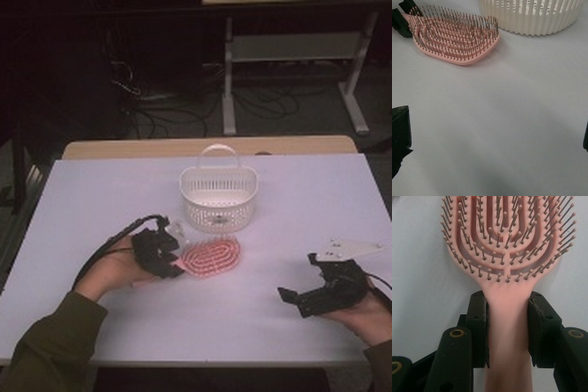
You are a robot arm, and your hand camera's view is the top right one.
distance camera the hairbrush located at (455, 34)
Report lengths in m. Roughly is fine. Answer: around 0.23 m
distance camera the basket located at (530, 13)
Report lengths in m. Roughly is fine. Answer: around 0.21 m
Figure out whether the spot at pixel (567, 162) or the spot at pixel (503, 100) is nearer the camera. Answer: the spot at pixel (567, 162)
